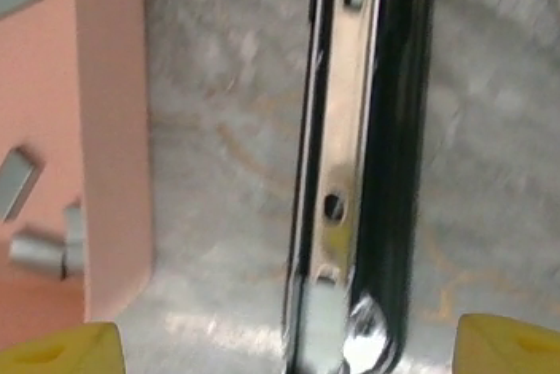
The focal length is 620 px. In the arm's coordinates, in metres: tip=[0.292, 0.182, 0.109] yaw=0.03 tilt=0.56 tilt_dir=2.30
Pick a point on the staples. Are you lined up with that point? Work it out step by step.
Staples: at (10, 185)
Spot straight below the gripper: (403, 230)
Error right in the picture ≈ -0.142 m
Error up in the picture ≈ 0.008 m
Picture right, in the arm's axes = (cos(yaw), sin(yaw)) = (cos(0.03), sin(0.03)) = (1.000, 0.030)
Picture up, in the arm's axes = (-sin(yaw), cos(yaw)) = (-0.030, 1.000)
Move = error right * picture right + error up * picture up = -0.142 * (1.000, 0.030) + 0.008 * (-0.030, 1.000) = (-0.142, 0.004) m
Goal = tip + move = (0.292, 0.182) + (-0.142, 0.004) = (0.150, 0.186) m
Length of the move = sqrt((-0.142)^2 + 0.004^2) = 0.142 m
Lined up (within 0.02 m)? 0.142 >= 0.02, so no
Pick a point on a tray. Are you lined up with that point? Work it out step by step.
Tray: at (113, 50)
Spot straight below the gripper: (403, 230)
Error right in the picture ≈ -0.080 m
Error up in the picture ≈ 0.053 m
Picture right, in the arm's axes = (cos(yaw), sin(yaw)) = (cos(0.03), sin(0.03)) = (1.000, 0.030)
Picture up, in the arm's axes = (-sin(yaw), cos(yaw)) = (-0.030, 1.000)
Move = error right * picture right + error up * picture up = -0.080 * (1.000, 0.030) + 0.053 * (-0.030, 1.000) = (-0.082, 0.051) m
Goal = tip + move = (0.292, 0.182) + (-0.082, 0.051) = (0.210, 0.233) m
Length of the move = sqrt((-0.082)^2 + 0.051^2) = 0.097 m
Lined up (within 0.02 m)? 0.097 >= 0.02, so no
